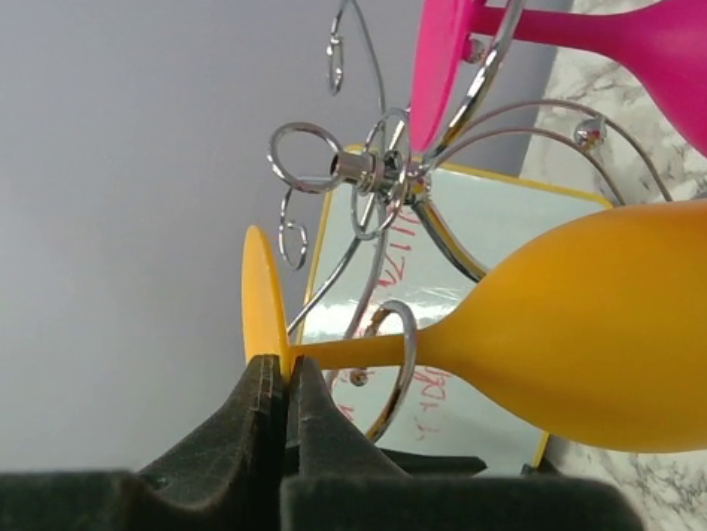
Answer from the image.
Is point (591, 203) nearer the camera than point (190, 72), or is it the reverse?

point (591, 203)

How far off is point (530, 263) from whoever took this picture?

about 7 inches

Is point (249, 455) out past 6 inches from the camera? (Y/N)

N

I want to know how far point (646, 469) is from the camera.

about 19 inches

